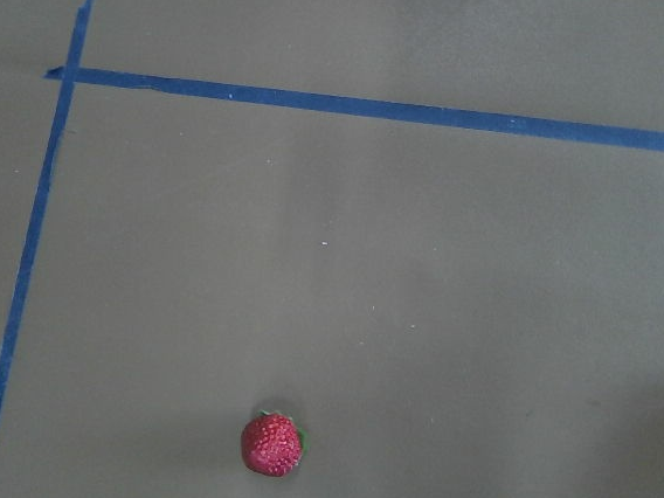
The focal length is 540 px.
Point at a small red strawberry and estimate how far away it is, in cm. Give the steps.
Location: (271, 437)
Edge pixels: (240, 439), (302, 448)
Size in the image = √((302 − 240)² + (448 − 439)²) = 63 px
True size ≈ 3.3 cm
Distance = focal length × true size ÷ size in the image = 540 × 3.3 ÷ 63 = 28.3 cm
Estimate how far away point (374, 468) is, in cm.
29.0
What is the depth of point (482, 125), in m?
0.30
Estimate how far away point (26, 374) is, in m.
0.34
